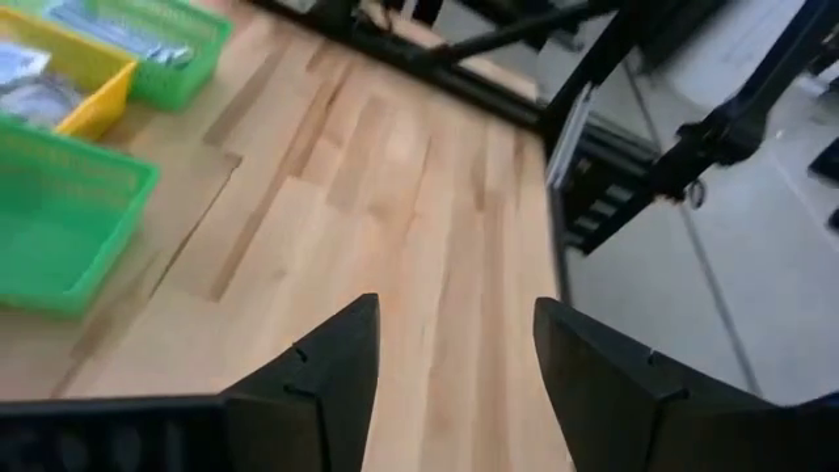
What move in the plane at right angles to the fingers makes the tool tip face the yellow bin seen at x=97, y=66 head-on?

left by 288mm / up by 72mm

By how much should the gripper move forward to bring its tips level with the yellow bin?

about 289mm

